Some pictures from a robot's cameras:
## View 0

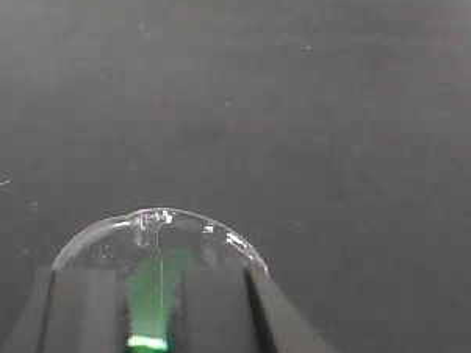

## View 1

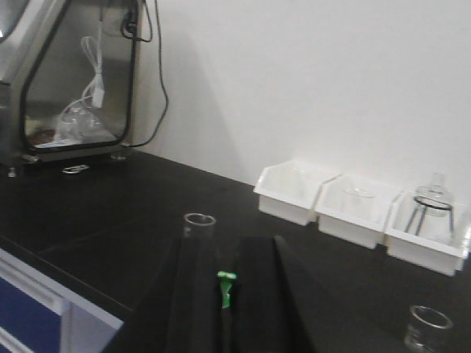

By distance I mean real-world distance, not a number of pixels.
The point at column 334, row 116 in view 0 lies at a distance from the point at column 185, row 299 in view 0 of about 23.7 cm.
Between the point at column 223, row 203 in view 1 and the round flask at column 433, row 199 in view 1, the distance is 49.8 cm.
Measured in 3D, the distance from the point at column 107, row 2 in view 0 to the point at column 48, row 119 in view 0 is 10.7 cm.
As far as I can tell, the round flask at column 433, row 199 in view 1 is 88.0 cm from the camera.
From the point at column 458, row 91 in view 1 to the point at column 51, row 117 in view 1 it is 105.5 cm.
